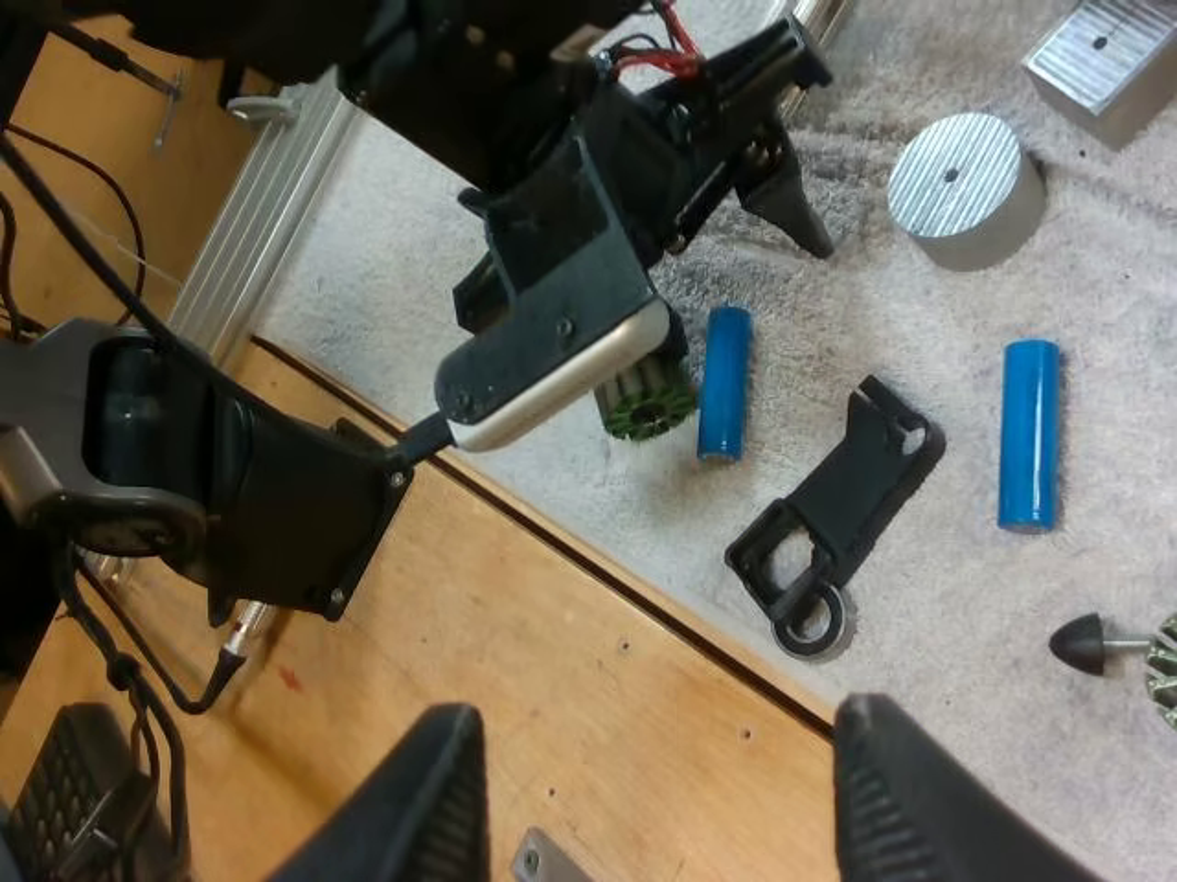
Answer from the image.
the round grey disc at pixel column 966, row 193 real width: 0.056 metres.
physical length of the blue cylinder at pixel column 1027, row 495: 0.066 metres.
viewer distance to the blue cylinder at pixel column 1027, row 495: 0.374 metres.
